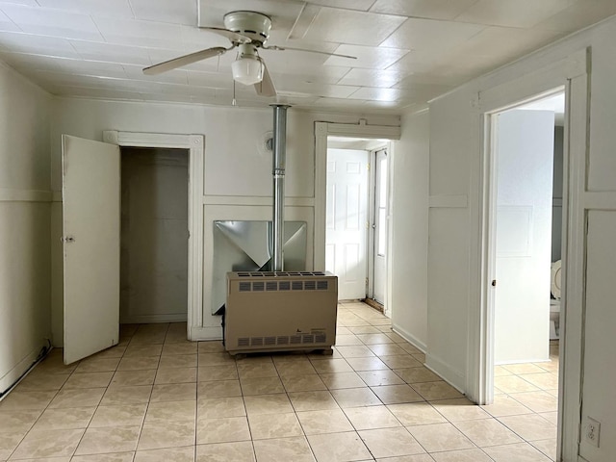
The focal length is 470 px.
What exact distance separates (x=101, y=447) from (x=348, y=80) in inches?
108

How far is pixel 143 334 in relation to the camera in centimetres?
465

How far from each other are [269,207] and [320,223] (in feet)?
1.75

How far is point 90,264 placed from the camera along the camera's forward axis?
3924 mm

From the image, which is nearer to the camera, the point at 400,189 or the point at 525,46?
the point at 525,46

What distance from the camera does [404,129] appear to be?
466cm

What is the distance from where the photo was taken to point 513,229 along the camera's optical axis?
3885mm

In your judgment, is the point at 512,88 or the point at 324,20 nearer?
the point at 324,20

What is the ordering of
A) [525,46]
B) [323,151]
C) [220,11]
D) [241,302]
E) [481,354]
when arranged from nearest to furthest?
[220,11] < [525,46] < [481,354] < [241,302] < [323,151]

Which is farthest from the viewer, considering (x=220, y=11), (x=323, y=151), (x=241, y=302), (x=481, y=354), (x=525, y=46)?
(x=323, y=151)

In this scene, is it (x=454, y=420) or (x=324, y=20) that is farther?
(x=454, y=420)

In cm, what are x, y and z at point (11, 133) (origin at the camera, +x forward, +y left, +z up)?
(327, 206, 68)

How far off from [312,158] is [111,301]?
7.45 feet

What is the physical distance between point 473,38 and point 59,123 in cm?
347

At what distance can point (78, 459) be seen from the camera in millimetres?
2375

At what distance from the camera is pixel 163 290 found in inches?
201

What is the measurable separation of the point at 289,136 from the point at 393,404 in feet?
8.57

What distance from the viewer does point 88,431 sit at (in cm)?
267

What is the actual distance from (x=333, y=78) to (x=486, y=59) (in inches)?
40.5

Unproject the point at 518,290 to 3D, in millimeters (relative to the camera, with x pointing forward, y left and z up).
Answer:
(3910, -1740, -490)

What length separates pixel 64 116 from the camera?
13.5 ft

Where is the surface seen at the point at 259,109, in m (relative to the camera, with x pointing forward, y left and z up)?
(4.46, 0.46, 1.15)

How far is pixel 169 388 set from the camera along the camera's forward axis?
131 inches
